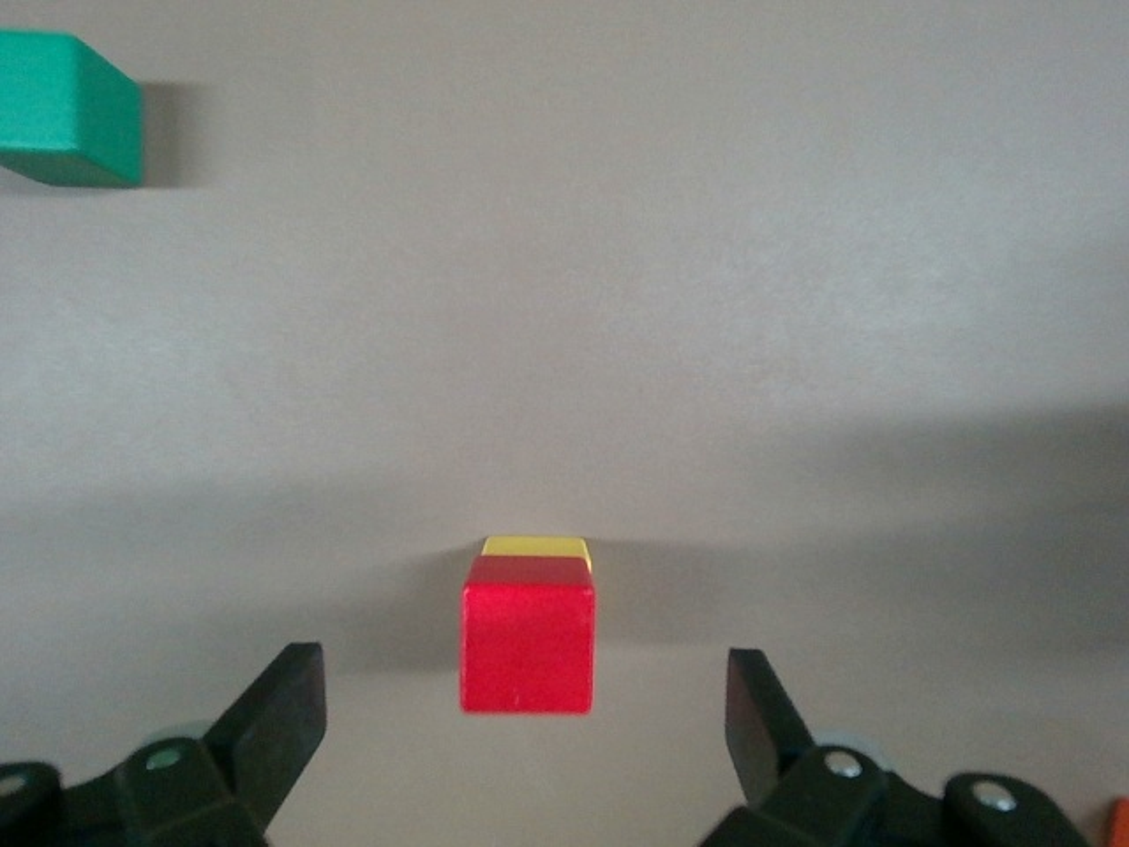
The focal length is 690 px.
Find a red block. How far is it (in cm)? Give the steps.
Position in the image: (526, 652)
Opposite edges: (463, 634), (593, 634)
Size in the image = 593 - 463 = 130 px
Physical size ≈ 4.9 cm
Distance from the camera = focal length * physical size / size in the image = 690 * 4.9 / 130 = 26.0 cm
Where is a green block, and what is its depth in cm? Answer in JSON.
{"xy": [67, 104], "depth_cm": 29.1}
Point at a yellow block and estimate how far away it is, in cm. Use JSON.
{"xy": [500, 546], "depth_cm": 33.5}
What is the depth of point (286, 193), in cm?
34.5
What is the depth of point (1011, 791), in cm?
9.5
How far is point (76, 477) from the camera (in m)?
0.349
